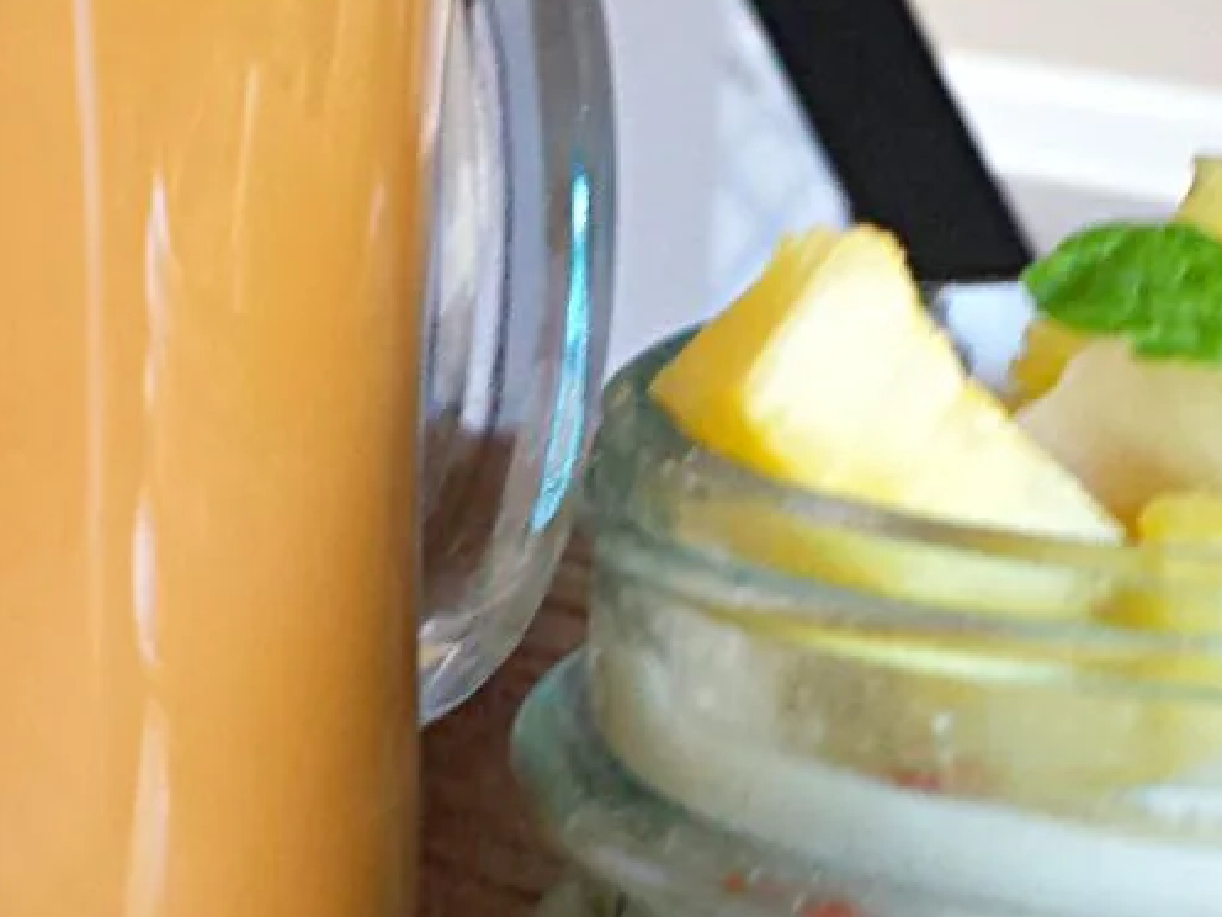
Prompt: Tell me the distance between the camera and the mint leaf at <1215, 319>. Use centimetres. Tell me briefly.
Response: Close to 25 cm.

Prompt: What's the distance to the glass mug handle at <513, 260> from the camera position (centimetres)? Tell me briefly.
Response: Maybe 31 cm.

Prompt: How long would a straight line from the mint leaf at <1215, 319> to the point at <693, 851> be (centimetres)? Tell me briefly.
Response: Somewhere around 3 cm.

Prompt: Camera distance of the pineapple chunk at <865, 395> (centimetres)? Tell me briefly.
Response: Roughly 25 cm from the viewpoint.

